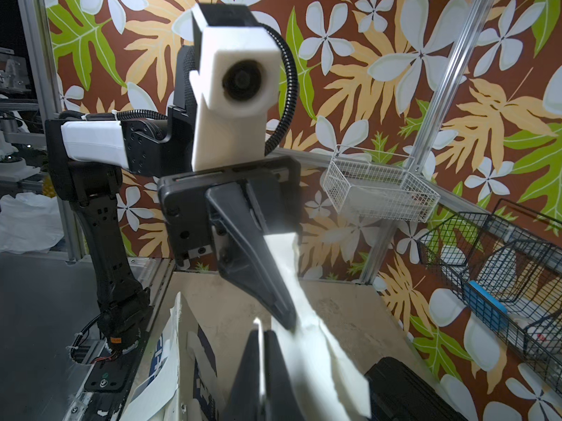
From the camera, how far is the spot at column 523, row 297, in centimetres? About 50.4 cm
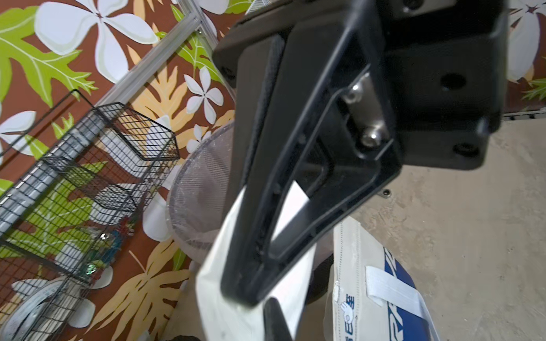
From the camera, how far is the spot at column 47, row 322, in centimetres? About 29.9 cm
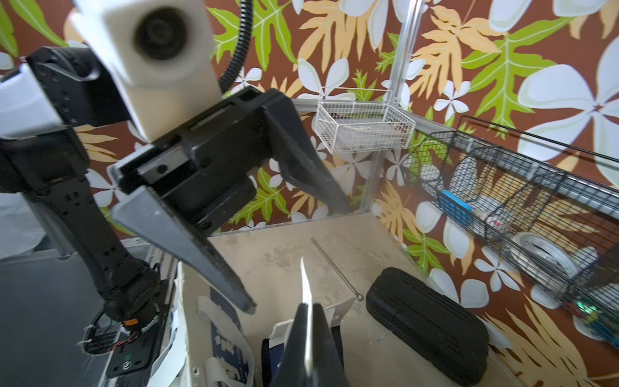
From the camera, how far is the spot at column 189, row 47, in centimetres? About 9.3 cm
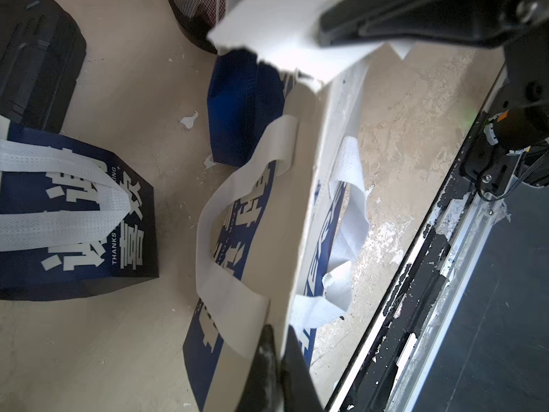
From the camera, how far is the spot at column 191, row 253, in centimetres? About 32.9 cm
